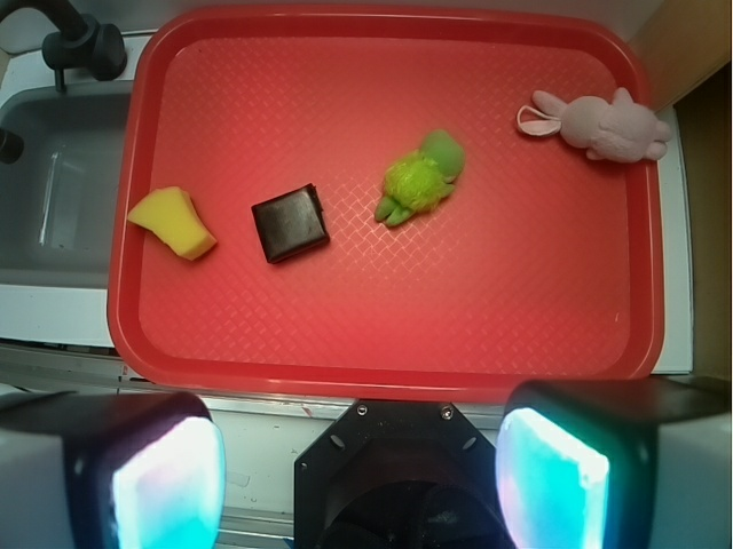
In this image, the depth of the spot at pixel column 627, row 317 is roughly 301 millimetres.
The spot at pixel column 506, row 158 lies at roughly 314 millimetres from the camera.
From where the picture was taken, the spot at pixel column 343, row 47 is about 327 millimetres away.
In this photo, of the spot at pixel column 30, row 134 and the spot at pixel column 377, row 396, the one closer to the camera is the spot at pixel column 377, row 396.
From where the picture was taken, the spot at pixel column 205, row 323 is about 304 millimetres away.
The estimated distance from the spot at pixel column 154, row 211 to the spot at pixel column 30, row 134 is 186 millimetres.
